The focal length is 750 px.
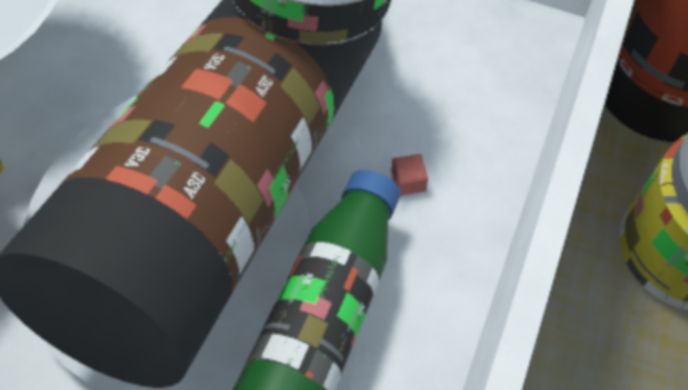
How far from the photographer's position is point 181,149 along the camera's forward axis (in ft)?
1.04

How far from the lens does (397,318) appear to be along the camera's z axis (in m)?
0.42

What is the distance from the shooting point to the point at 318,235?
1.250ft

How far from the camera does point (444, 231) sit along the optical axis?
1.448 ft

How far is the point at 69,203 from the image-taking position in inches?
11.76

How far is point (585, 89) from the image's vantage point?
0.935ft

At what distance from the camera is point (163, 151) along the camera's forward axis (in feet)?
1.03

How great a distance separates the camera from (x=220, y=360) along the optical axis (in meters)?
0.40

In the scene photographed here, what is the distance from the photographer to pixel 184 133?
1.054ft
